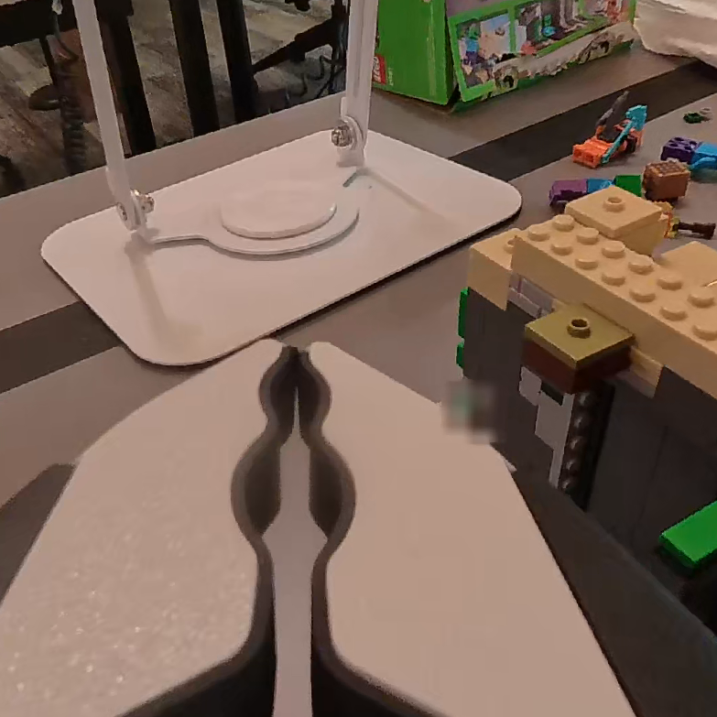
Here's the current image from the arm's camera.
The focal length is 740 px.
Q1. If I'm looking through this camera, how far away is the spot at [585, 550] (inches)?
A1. Looks like 3.3 inches.

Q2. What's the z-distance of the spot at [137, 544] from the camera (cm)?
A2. Looks like 8.0 centimetres.

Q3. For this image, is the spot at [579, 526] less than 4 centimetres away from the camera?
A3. Nope.

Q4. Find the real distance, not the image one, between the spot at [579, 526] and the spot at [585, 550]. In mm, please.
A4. approx 4 millimetres

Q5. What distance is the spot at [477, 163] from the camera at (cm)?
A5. Close to 45.2 centimetres.

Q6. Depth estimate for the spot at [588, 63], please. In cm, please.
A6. Estimated at 57.8 centimetres.

